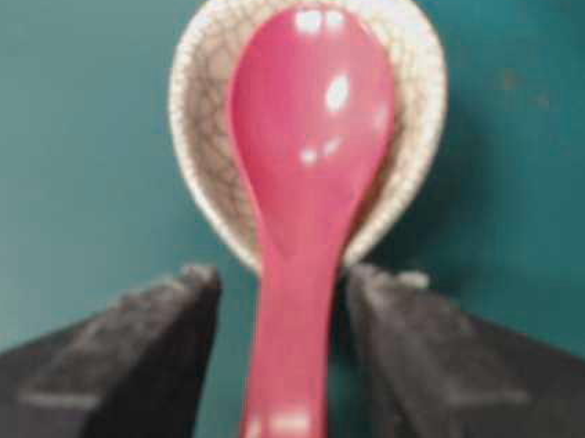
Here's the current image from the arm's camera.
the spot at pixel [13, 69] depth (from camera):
24.5 cm
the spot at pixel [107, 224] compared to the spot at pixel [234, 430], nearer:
the spot at pixel [234, 430]
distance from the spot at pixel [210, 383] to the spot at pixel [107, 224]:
4.9 cm
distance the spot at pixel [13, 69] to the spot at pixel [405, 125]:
11.0 cm
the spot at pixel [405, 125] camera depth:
20.6 cm
